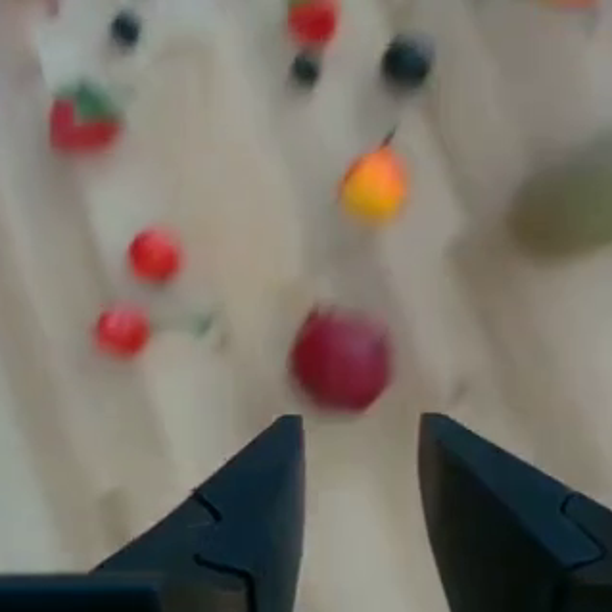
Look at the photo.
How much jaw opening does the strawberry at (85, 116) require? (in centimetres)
3.3 centimeters
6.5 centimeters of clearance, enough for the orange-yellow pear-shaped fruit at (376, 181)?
yes
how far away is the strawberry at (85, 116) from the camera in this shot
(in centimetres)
29.3 centimeters
